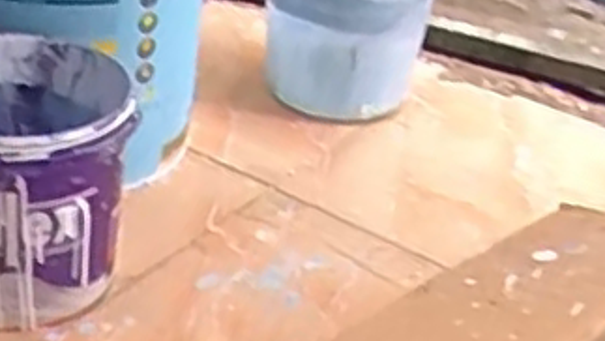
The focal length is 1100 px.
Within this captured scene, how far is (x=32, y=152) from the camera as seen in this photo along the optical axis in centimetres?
82.1

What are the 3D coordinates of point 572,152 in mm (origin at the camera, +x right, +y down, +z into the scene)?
(320, -21, 1307)

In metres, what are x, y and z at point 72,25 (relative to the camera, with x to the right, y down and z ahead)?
(-0.211, -0.133, 1.003)

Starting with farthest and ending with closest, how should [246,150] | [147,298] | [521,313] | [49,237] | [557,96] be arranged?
1. [557,96]
2. [246,150]
3. [147,298]
4. [49,237]
5. [521,313]

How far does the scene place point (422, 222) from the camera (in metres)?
1.130

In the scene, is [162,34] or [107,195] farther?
[162,34]

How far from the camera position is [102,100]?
3.256 ft

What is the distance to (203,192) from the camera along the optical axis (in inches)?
47.25

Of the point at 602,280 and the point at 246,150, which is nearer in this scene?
the point at 602,280

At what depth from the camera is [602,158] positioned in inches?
50.83

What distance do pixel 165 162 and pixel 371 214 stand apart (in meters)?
0.225

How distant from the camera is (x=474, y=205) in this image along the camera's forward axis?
1.170 m

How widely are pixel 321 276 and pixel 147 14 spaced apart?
11.75 inches

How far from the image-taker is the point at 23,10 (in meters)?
0.996

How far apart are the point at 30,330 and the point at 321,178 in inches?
15.49

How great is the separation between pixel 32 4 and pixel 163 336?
1.055ft

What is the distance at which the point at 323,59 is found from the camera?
4.211 ft

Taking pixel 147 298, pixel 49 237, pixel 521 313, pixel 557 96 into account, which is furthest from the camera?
pixel 557 96

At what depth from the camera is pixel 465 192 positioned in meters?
1.212

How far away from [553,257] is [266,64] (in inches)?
24.48

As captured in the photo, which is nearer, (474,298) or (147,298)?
(474,298)

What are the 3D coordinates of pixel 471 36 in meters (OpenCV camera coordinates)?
(0.229, -0.182, 1.491)

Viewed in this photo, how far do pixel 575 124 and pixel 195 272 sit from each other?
0.587 meters
